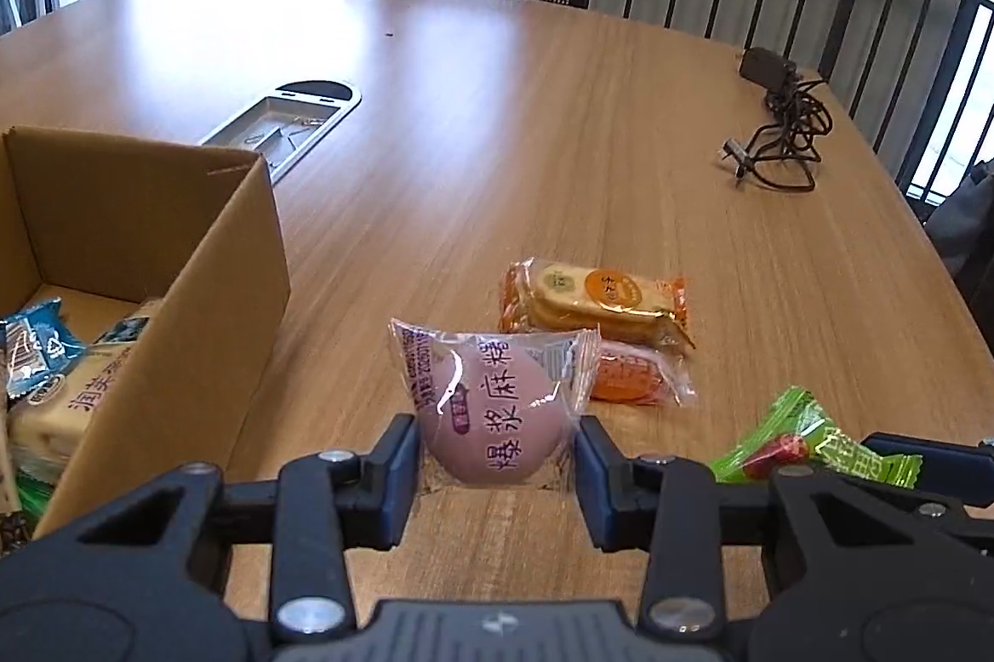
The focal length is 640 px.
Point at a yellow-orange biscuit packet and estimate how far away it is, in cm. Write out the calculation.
Pixel: (545, 295)
Opposite edges: (502, 292), (687, 312)
Size in the image = sqrt((687 - 502)^2 + (312 - 292)^2) = 186 px
True size ≈ 10.2 cm
Distance = focal length * true size / size in the image = 640 * 10.2 / 186 = 35.1 cm
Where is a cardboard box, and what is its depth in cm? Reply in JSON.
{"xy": [105, 222], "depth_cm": 26.8}
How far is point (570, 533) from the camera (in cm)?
24.4
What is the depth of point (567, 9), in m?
0.906
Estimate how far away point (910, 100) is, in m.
1.539
